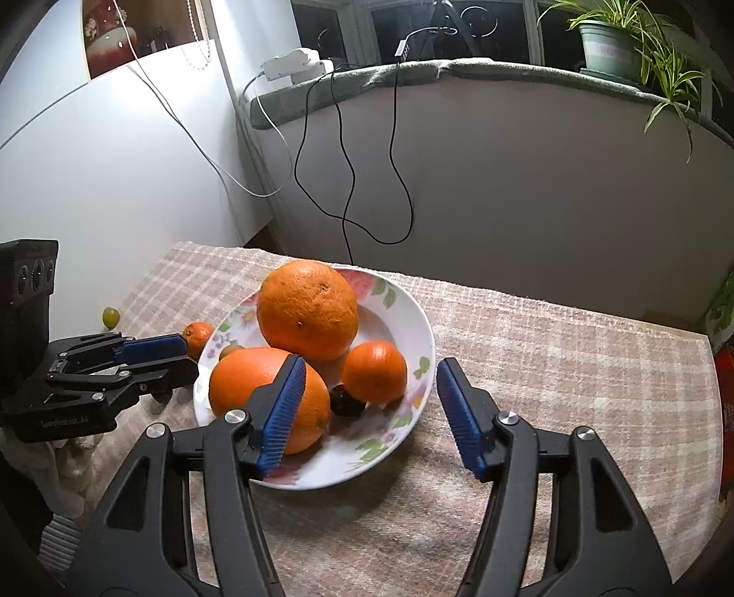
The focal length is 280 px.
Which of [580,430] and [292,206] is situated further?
[292,206]

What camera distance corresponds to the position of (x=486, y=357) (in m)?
0.192

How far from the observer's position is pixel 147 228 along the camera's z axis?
406mm

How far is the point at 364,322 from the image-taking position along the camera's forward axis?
0.219 metres

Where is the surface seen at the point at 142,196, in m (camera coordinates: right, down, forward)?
(-0.421, -0.173, 0.379)

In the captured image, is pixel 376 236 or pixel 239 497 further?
pixel 376 236

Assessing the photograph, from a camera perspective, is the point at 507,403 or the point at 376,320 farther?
the point at 376,320

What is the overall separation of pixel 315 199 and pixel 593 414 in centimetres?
60.8

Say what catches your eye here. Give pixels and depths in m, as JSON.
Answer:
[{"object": "plate", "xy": [401, 321], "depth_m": 0.199}]

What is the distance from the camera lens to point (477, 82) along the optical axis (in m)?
0.316

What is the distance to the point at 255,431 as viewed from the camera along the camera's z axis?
71 millimetres

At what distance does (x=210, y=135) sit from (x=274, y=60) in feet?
0.694

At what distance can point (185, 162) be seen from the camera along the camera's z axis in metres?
0.445

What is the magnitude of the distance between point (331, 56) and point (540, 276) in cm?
112.2

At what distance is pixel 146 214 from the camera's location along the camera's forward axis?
0.396 meters

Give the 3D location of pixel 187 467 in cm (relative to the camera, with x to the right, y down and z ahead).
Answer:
(-5.5, 5.4, 6.0)

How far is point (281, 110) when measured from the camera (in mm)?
470

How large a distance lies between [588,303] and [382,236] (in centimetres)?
48.5
